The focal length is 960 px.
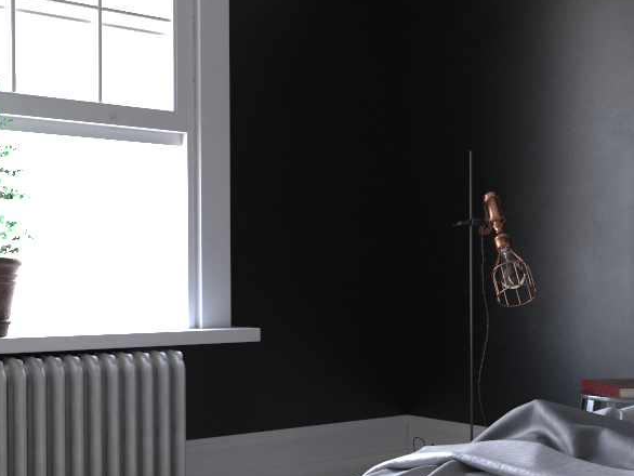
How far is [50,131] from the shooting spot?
4440 millimetres

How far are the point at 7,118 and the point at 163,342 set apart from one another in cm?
125

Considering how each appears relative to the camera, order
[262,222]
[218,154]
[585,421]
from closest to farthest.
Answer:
[585,421] < [218,154] < [262,222]

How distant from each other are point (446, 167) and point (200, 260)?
5.51 ft

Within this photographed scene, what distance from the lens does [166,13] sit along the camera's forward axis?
4828 millimetres

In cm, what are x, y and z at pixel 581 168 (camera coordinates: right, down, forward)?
(133, -35, 497)

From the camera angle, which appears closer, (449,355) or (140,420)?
(140,420)

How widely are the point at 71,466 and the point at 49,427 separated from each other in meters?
0.21

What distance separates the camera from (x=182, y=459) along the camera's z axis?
4426 millimetres

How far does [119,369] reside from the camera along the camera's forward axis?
433 centimetres

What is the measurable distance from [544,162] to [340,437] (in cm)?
191

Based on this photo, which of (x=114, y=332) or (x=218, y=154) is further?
(x=218, y=154)

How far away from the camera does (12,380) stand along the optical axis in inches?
158

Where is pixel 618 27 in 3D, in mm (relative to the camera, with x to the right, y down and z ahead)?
(1462, -1019, 4838)

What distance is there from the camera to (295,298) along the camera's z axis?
538cm

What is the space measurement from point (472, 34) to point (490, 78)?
305 mm

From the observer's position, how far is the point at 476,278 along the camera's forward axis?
5.48 meters

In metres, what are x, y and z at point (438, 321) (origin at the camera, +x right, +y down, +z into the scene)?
(0.72, 0.50, 5.70)

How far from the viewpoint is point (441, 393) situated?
5664 millimetres

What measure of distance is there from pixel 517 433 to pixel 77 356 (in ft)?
7.74

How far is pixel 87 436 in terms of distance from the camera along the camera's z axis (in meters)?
4.24

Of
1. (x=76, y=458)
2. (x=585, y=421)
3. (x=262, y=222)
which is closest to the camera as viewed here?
(x=585, y=421)
